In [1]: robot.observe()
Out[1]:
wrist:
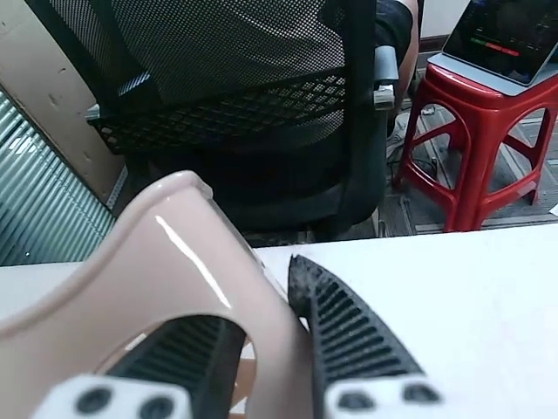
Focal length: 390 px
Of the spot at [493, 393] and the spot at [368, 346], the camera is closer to the spot at [368, 346].
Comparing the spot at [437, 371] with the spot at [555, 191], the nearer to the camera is the spot at [437, 371].
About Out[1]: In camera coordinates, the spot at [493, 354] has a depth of 25cm.
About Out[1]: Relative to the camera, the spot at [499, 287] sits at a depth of 28cm.
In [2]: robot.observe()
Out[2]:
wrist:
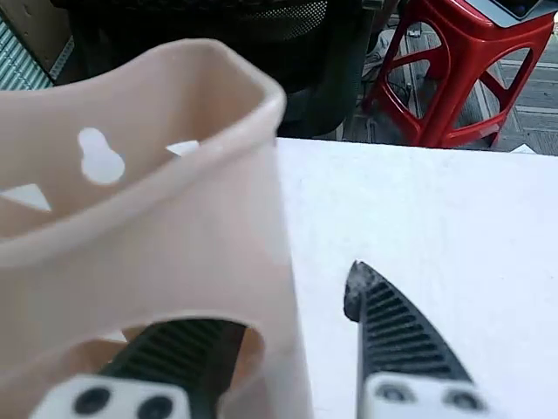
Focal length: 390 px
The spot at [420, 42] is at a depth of 132cm.
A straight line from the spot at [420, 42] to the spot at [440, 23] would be 45cm long.
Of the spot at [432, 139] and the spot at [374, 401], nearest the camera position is the spot at [374, 401].
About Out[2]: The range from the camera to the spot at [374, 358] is 9cm.
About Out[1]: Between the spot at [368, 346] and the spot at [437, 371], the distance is 18cm.
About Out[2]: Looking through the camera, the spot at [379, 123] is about 118cm away.
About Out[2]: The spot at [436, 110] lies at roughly 94cm from the camera.
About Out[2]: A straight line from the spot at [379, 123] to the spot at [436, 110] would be 25cm long.
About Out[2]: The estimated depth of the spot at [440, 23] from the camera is 90cm.
